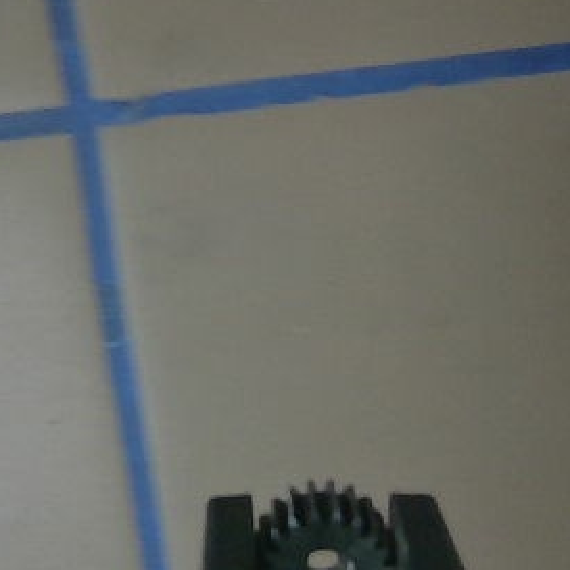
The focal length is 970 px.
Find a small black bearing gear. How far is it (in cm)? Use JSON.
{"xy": [324, 541], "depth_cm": 13.7}
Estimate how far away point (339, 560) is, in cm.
13.8
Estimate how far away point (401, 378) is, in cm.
35.7
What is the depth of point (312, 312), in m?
0.355
